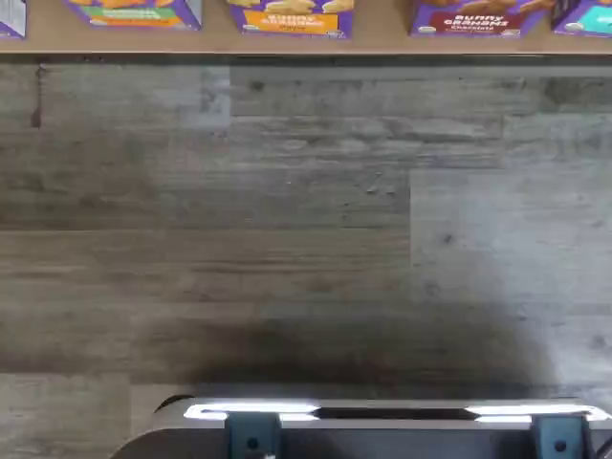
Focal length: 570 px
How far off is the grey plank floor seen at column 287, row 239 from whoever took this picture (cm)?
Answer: 79.8
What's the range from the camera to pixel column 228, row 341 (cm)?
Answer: 80.2
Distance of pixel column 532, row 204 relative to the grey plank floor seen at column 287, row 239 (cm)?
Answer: 33.8
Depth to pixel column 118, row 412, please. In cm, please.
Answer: 80.7
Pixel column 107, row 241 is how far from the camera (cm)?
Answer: 80.6
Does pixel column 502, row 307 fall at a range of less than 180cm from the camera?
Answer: yes
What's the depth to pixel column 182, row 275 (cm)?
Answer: 80.3
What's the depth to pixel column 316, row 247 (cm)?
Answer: 79.7
